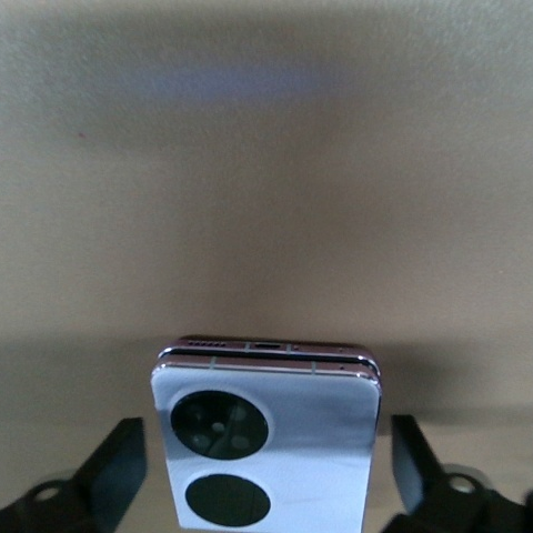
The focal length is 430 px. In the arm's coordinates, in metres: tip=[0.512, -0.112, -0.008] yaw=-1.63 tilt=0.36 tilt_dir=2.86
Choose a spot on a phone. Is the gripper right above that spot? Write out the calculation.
Phone: at (263, 445)
Going straight down, the gripper lands at: (268, 424)
Error right in the picture: about 0.000 m
Error up in the picture: about 0.006 m (measured parallel to the ground, though from here the point appears below the landing spot)
Picture right, in the arm's axes = (cos(yaw), sin(yaw)) = (cos(-1.63), sin(-1.63)) = (-0.059, -0.998)
Picture up, in the arm's axes = (-sin(yaw), cos(yaw)) = (0.998, -0.059)
Move = error right * picture right + error up * picture up = 0.000 * (-0.059, -0.998) + 0.006 * (0.998, -0.059) = (0.006, 0.000) m
Target = tip + move = (0.512, -0.112) + (0.006, 0.000) = (0.518, -0.112) m
Distance to move = sqrt(0.006^2 + 0.000^2) = 0.006 m
Lined up (within 0.02 m)? 0.006 < 0.02, so yes
